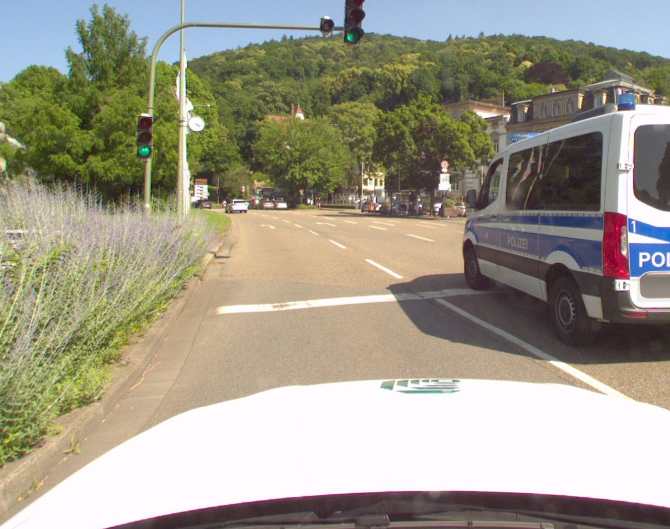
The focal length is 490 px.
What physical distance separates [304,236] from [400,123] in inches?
801

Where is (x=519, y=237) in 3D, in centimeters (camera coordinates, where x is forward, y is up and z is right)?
(582, 31, 231)

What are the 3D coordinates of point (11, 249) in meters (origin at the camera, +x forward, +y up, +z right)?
(3.03, 0.10, -1.74)

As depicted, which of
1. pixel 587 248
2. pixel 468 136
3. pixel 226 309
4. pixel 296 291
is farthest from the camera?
pixel 468 136

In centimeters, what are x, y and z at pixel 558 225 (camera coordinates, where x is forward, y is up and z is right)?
(489, 39, 238)

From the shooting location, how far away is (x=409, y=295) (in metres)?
7.80

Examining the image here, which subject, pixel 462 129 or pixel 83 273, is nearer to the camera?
pixel 83 273

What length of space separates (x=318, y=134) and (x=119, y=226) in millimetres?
71968

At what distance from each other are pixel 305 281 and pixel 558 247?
555cm

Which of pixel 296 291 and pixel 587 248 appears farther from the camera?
pixel 296 291

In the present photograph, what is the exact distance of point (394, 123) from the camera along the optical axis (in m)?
38.3

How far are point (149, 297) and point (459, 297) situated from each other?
427 centimetres

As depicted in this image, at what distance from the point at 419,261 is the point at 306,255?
3.37 m

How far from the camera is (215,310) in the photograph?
742 cm

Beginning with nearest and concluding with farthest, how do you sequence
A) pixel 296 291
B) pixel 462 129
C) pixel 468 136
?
pixel 296 291 < pixel 462 129 < pixel 468 136

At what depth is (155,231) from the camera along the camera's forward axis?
253 inches

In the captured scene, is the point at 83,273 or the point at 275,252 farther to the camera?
the point at 275,252

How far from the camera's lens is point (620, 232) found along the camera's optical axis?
388 cm

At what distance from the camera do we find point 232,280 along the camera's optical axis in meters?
10.1

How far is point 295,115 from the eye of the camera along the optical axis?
75.4 meters

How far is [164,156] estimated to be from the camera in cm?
4664

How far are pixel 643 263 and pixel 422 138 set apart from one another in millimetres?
39274

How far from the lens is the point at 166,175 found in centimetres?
4119
